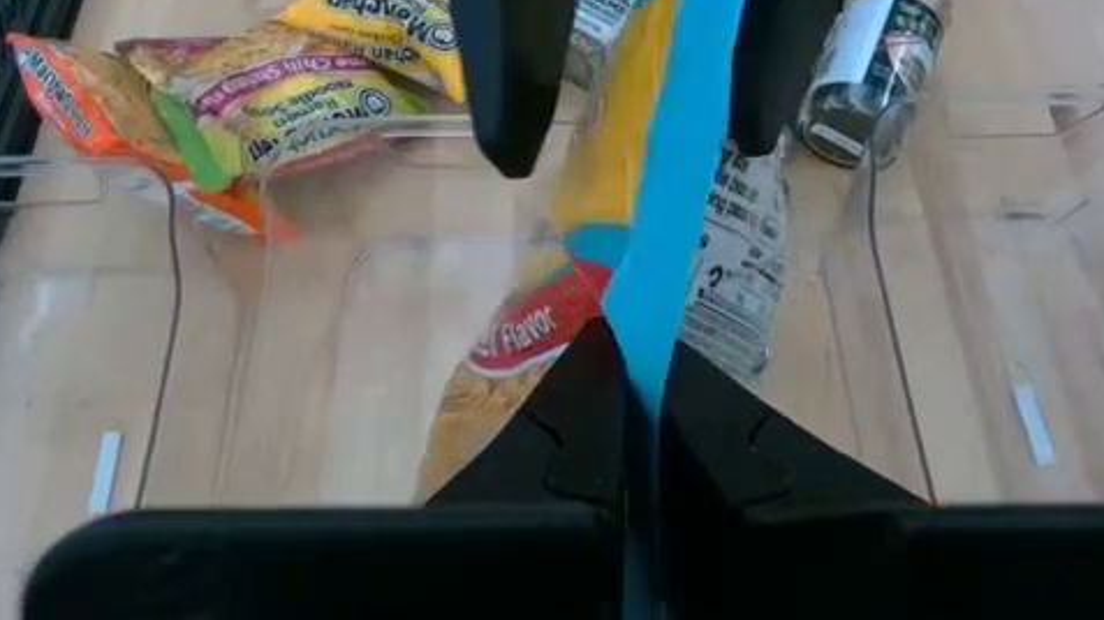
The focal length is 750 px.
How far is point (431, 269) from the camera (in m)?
0.418
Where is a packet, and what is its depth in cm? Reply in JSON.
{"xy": [86, 89], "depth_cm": 36.1}
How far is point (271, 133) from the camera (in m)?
0.392
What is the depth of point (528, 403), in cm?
7.7
